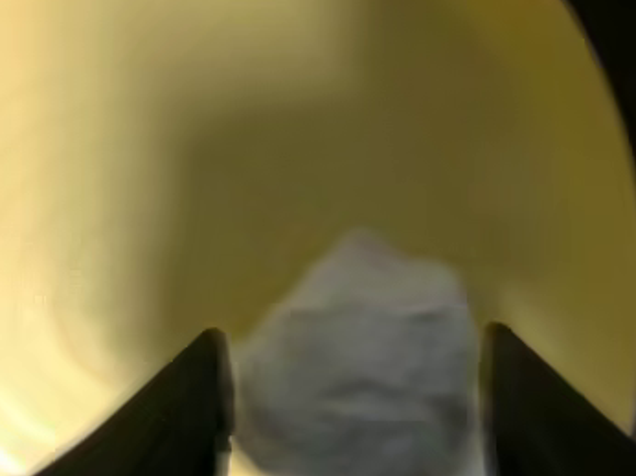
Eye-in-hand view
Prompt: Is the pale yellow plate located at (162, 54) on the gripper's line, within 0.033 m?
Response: nope

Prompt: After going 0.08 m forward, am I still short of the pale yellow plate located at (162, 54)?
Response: nope

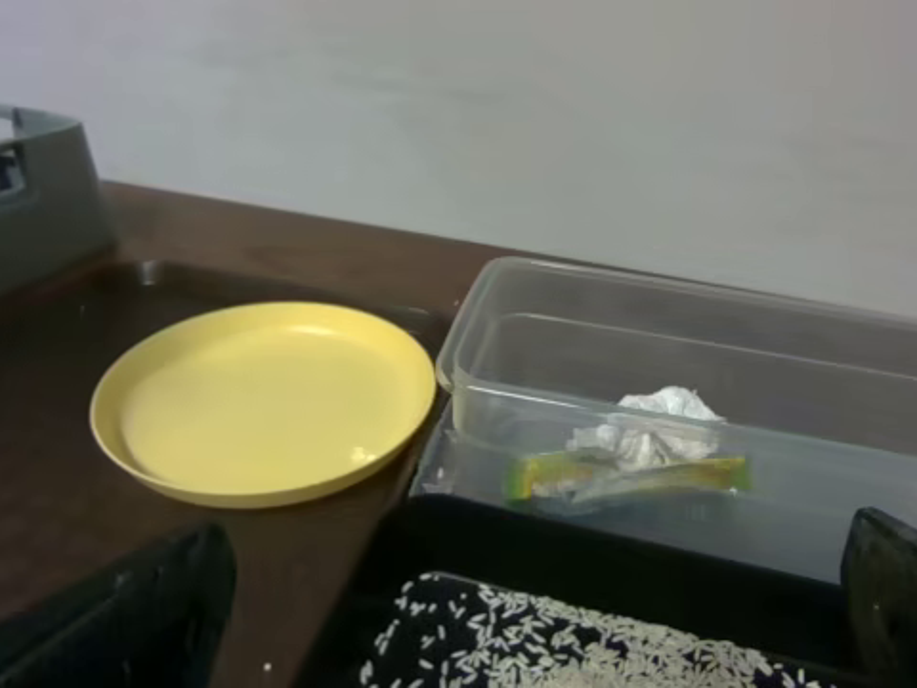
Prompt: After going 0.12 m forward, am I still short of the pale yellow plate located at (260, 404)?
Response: yep

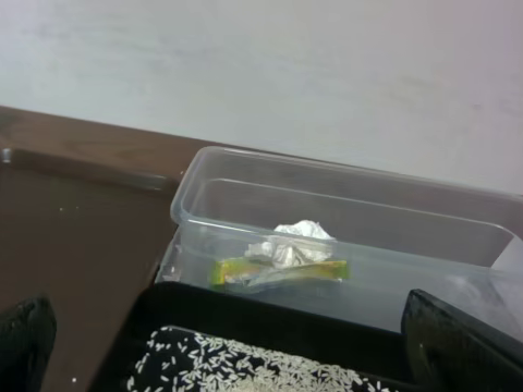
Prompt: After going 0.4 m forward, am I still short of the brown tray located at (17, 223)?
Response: nope

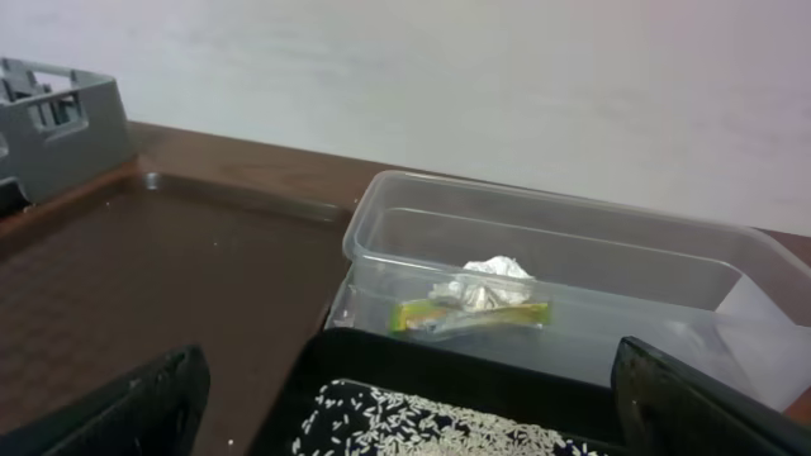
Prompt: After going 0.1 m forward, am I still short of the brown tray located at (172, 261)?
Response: yep

